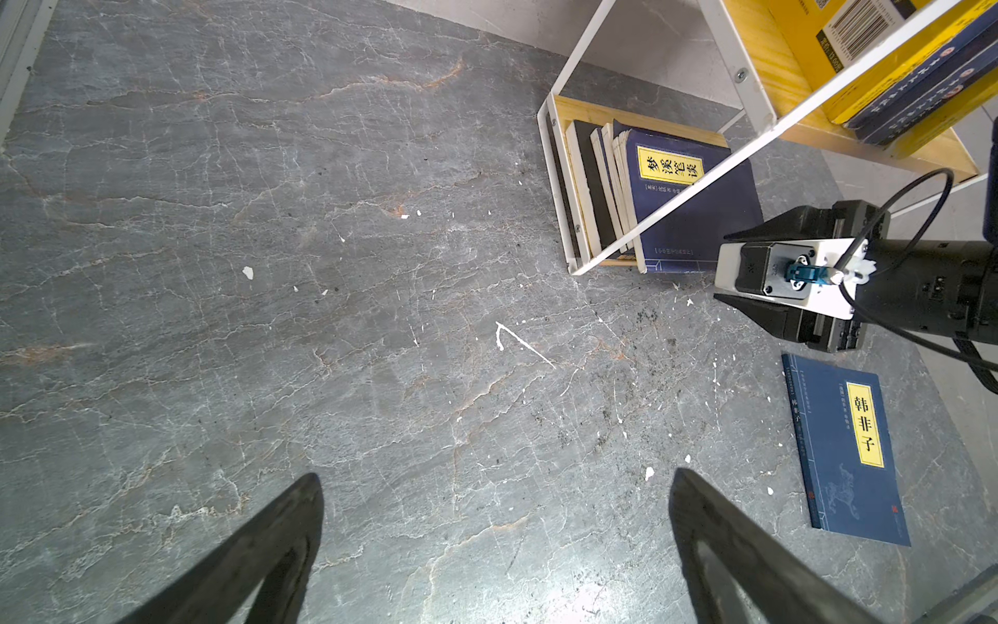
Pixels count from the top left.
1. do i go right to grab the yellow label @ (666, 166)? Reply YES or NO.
YES
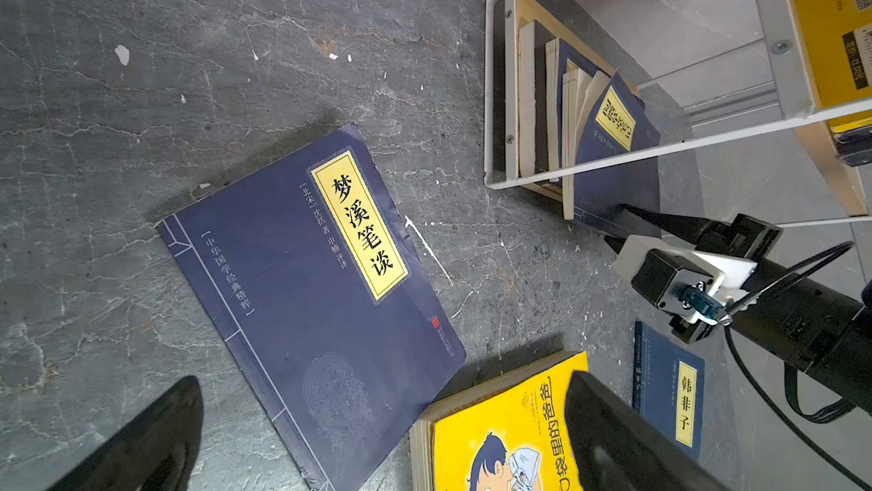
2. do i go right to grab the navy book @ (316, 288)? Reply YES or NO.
NO
